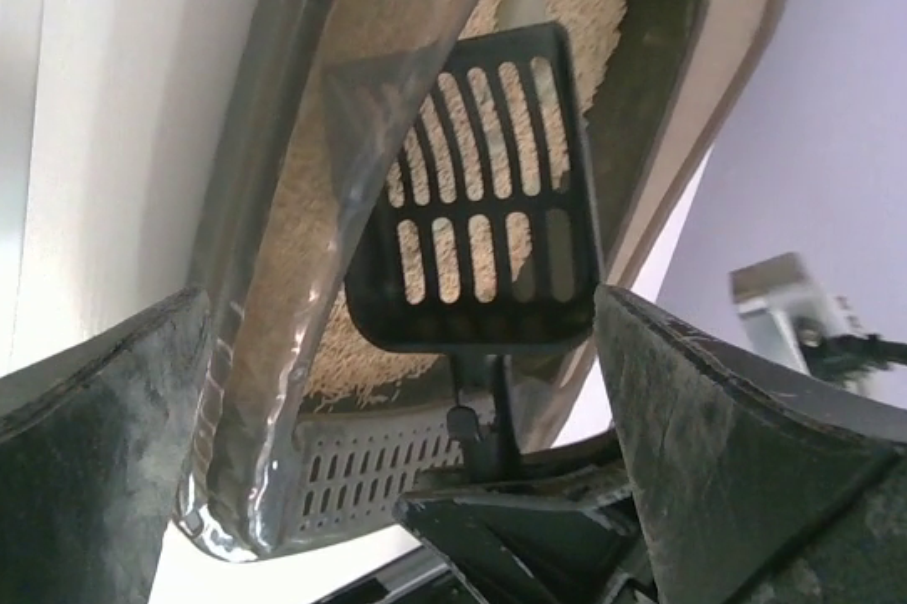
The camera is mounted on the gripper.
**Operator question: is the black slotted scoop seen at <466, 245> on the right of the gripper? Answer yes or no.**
Yes.

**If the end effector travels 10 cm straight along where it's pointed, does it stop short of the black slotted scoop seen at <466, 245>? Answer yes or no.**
No.

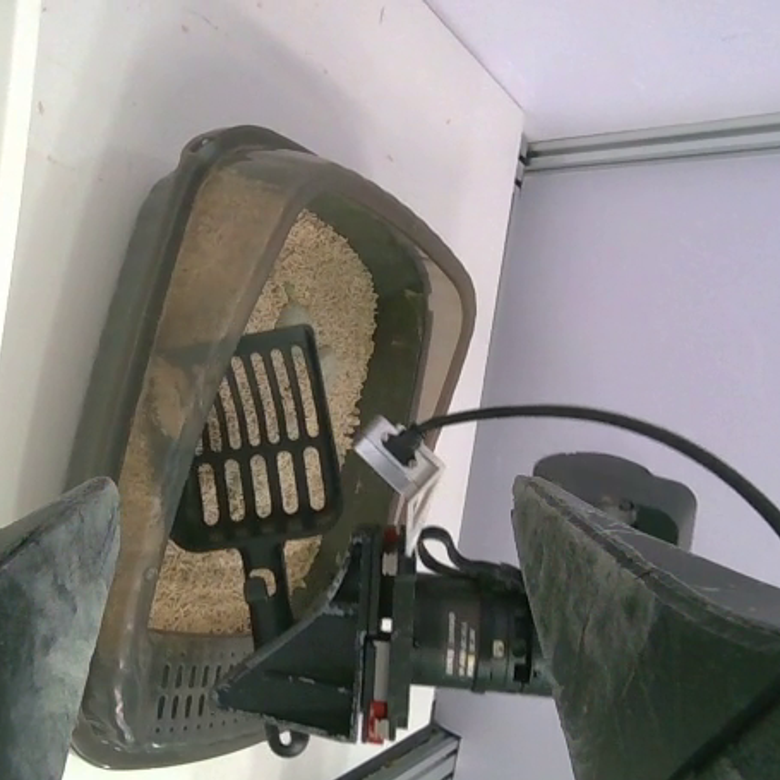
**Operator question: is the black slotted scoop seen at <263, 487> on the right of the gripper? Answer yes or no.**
No.

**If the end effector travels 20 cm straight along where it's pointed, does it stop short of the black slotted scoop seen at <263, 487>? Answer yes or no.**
No.

